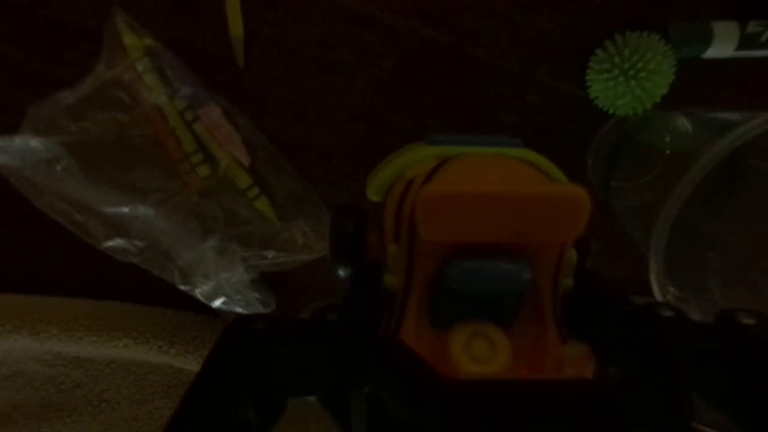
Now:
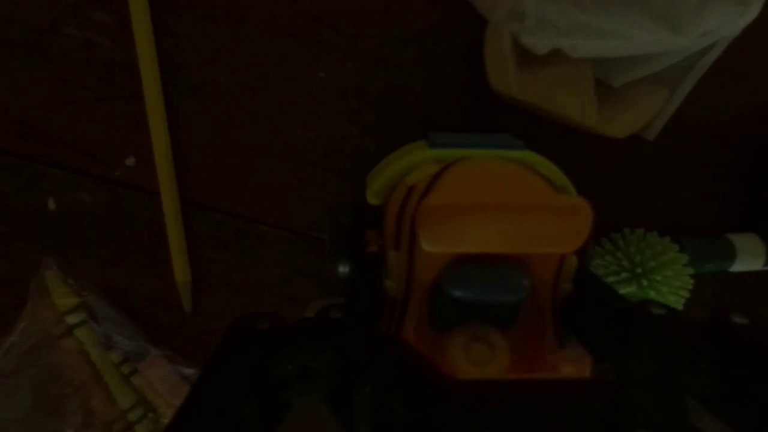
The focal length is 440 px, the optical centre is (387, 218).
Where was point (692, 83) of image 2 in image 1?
out of view
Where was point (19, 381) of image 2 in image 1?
[104, 121]
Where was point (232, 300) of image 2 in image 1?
[276, 69]
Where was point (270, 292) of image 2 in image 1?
[309, 63]
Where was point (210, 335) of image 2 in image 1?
[257, 100]
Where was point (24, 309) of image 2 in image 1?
[100, 65]
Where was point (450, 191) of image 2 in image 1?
moved
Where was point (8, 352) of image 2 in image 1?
[93, 97]
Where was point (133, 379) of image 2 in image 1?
[195, 133]
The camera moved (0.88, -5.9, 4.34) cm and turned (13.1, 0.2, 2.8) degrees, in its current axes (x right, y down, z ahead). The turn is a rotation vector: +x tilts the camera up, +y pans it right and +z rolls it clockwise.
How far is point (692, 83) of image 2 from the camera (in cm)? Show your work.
Match in image 1: out of view, so can't triangulate
Estimated depth ≈ 18.4 cm
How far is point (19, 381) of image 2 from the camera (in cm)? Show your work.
Match in image 1: (104, 121)
Lens distortion: small
With the camera's turn undone = (104, 121) rotated by (-13.1, -0.2, -2.8) degrees = (106, 237)
Shift in y = 237 - 381 = -144 px
Pixels from centre = 237 - 218 = 19 px
Depth = (focal length × move down - pixels from centre × move ahead) / shift = (440 × (-5.9) - 19 × 4.34) / (-144) = (-2596 - 82.46) / (-144) = -2678.46 / (-144) = 18.6 cm
